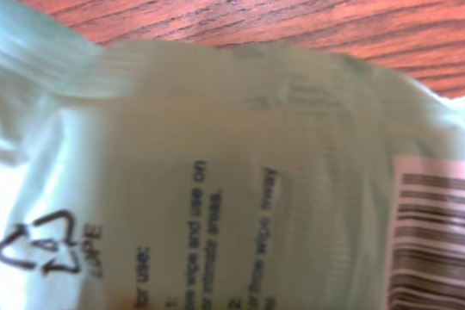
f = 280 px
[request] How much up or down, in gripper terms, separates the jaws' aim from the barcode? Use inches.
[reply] 0.8 inches up
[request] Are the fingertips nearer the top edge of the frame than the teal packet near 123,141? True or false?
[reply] false
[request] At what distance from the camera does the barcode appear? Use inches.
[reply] 3.2 inches
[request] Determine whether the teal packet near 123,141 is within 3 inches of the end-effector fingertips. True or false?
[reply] true
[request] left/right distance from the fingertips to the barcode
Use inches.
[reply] 2.4 inches to the right
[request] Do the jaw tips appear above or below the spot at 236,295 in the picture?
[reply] above
